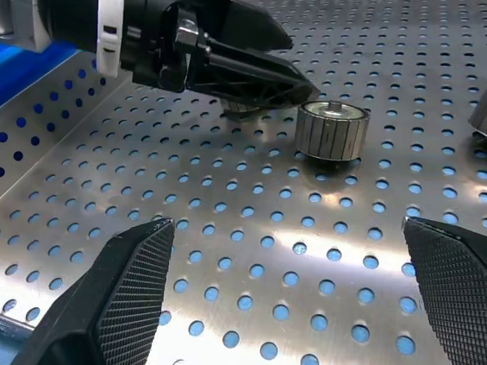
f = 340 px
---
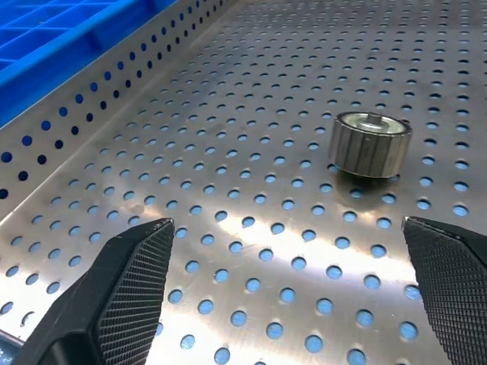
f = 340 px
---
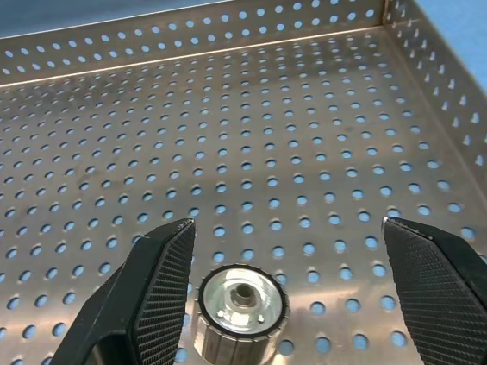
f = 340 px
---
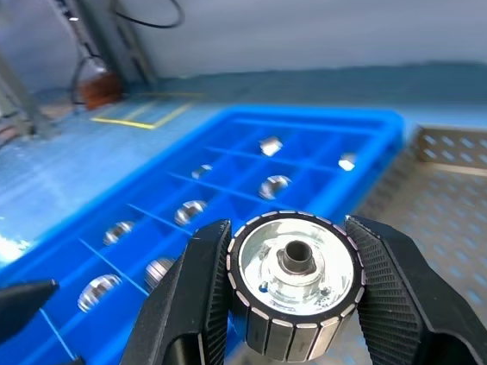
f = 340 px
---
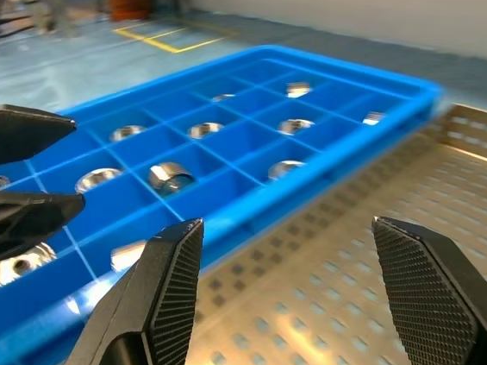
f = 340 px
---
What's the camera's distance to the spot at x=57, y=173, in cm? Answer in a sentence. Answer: The depth of the spot at x=57, y=173 is 27.7 centimetres.
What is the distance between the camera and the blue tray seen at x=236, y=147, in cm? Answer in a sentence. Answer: The camera sees the blue tray seen at x=236, y=147 at a depth of 31.6 centimetres.
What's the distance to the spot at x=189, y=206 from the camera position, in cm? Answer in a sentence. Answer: The scene depth at the spot at x=189, y=206 is 24.1 centimetres.
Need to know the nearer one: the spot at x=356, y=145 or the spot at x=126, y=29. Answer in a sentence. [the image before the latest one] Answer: Between the spot at x=356, y=145 and the spot at x=126, y=29, the lens is nearest to the spot at x=356, y=145.
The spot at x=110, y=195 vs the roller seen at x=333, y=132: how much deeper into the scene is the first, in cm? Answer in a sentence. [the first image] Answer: From the camera, the spot at x=110, y=195 is more distant than the roller seen at x=333, y=132 by 3.8 centimetres.
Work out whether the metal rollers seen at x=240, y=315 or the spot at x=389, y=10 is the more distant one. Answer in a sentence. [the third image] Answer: Comparing the metal rollers seen at x=240, y=315 with the spot at x=389, y=10, the object at greater depth is the spot at x=389, y=10.
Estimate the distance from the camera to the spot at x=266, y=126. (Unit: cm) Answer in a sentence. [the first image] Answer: The spot at x=266, y=126 lies at roughly 23.3 centimetres from the camera.
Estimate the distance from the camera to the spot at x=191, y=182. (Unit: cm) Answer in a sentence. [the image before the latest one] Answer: The spot at x=191, y=182 appears at a camera distance of 36.2 centimetres.
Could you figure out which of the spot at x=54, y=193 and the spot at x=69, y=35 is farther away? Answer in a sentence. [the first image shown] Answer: Comparing the spot at x=54, y=193 with the spot at x=69, y=35, the object at greater depth is the spot at x=54, y=193.
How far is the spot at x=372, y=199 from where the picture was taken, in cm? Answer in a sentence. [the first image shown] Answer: The spot at x=372, y=199 is at a depth of 17.8 centimetres.
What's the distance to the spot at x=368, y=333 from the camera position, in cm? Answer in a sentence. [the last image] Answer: The scene depth at the spot at x=368, y=333 is 18.5 centimetres.
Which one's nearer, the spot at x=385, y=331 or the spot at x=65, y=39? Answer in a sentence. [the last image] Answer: Comparing how far the spot at x=385, y=331 and the spot at x=65, y=39 are from the camera, the nearer is the spot at x=385, y=331.
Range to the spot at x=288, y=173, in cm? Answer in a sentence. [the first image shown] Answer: In camera coordinates, the spot at x=288, y=173 has a depth of 20.3 centimetres.
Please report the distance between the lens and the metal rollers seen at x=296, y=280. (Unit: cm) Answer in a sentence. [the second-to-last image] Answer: The camera is separated from the metal rollers seen at x=296, y=280 by 7.7 centimetres.
